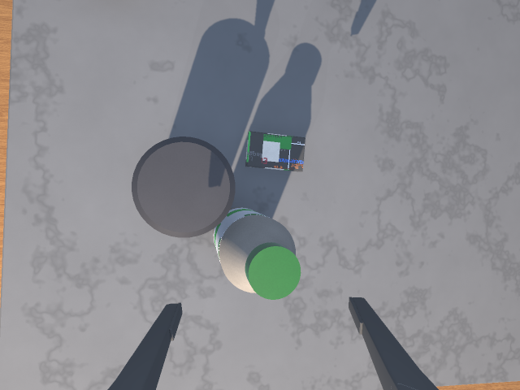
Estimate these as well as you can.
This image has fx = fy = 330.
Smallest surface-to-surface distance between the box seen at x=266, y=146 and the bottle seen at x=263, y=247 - 42 millimetres
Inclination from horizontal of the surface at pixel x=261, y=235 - 67°
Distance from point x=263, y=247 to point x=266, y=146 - 169 millimetres
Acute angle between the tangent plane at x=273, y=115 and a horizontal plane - 0°
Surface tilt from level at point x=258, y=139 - 0°
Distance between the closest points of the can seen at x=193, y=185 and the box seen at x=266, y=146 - 27 millimetres
